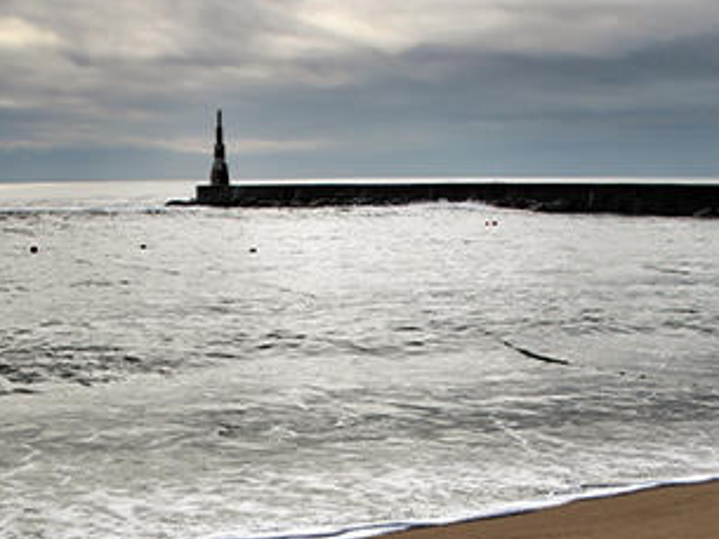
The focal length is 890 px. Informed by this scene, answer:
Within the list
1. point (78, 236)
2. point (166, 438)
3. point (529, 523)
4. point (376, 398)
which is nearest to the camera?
point (529, 523)

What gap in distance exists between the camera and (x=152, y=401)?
7545mm

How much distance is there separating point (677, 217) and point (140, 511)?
5335 centimetres

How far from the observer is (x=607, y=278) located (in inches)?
779

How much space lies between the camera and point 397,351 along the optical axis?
1060cm

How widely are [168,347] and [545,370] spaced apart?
443 cm

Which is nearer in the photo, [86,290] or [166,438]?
[166,438]

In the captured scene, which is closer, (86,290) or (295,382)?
(295,382)

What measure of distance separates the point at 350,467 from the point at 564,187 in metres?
61.1

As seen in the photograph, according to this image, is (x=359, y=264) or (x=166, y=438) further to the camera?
(x=359, y=264)

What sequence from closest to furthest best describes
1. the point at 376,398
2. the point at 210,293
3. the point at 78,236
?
the point at 376,398, the point at 210,293, the point at 78,236

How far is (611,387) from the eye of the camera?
843cm

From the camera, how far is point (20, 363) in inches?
365

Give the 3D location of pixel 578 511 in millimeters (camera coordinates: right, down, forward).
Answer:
(1134, 1270, 4656)

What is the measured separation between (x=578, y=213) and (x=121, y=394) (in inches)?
2150

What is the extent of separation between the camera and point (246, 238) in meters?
36.6

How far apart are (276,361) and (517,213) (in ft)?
172

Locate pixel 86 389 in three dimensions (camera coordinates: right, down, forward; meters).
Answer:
(-2.56, 1.12, 8.02)

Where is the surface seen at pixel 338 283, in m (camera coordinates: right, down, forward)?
(-0.48, 0.32, 18.88)

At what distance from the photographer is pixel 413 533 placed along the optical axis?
4.30 m

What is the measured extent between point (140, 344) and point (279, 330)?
216cm

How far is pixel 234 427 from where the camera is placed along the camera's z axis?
6.65 meters

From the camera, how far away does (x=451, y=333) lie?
12074 millimetres
